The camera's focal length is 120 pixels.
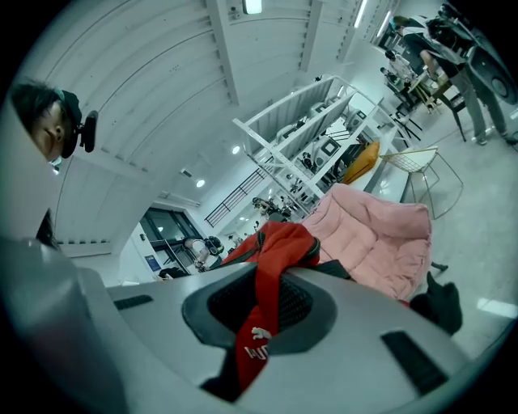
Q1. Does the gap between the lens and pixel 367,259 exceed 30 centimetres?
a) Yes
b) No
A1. a)

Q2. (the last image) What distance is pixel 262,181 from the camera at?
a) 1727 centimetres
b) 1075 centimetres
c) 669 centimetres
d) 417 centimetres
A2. c)

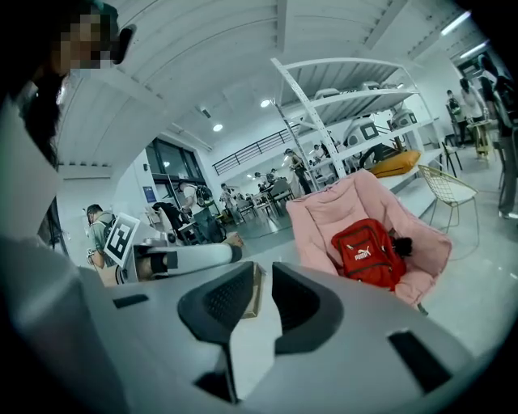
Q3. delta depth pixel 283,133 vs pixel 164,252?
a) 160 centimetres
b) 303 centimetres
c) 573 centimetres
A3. c)

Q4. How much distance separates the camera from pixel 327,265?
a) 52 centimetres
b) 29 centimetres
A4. a)

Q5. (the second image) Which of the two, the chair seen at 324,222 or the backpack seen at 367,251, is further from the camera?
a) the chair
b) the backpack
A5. a)

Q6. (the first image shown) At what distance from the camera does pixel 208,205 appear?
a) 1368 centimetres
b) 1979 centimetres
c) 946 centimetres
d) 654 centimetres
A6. d)

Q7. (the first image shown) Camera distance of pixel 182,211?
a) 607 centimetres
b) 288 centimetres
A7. a)

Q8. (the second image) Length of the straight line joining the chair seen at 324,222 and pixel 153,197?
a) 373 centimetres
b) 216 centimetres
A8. a)

